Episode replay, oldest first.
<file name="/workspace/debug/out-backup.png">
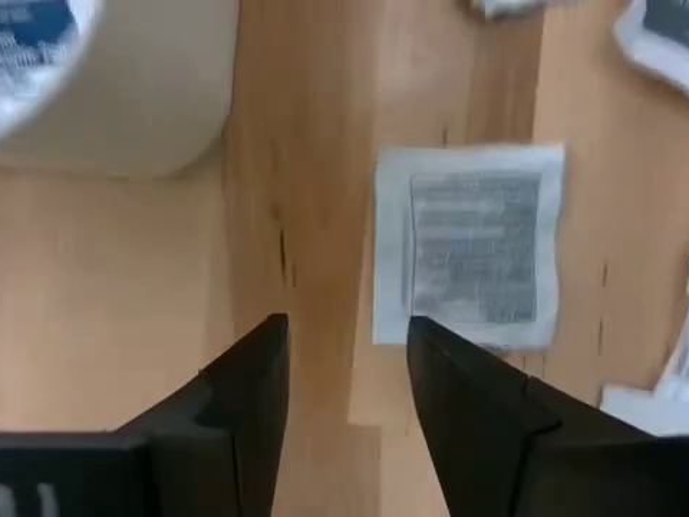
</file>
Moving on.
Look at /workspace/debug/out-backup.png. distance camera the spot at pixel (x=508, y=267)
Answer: 128 millimetres.
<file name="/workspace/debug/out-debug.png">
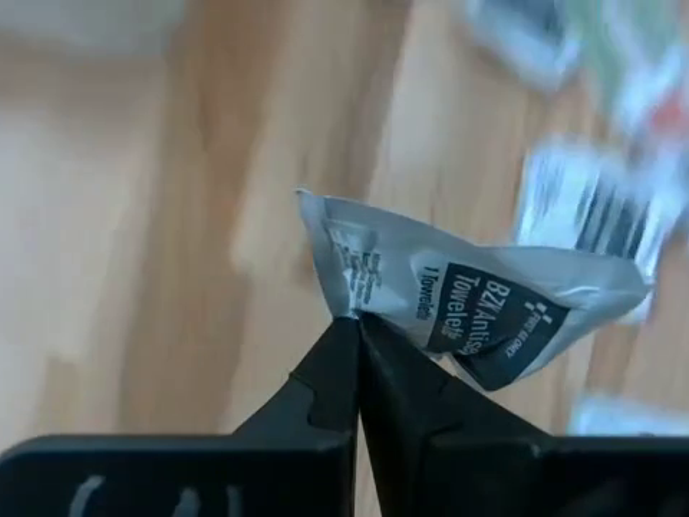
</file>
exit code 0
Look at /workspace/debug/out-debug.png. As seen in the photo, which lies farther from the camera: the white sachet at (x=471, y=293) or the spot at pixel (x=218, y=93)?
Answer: The spot at pixel (x=218, y=93).
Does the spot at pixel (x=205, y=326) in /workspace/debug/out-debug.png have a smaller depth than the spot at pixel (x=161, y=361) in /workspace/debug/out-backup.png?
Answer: No.
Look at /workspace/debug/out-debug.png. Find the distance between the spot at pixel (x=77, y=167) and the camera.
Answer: 169 millimetres.
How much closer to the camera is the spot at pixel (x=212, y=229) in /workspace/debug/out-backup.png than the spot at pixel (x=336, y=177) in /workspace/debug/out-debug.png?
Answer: 38 millimetres.
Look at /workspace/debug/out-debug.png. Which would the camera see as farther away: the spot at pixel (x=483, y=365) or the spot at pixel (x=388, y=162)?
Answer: The spot at pixel (x=388, y=162).
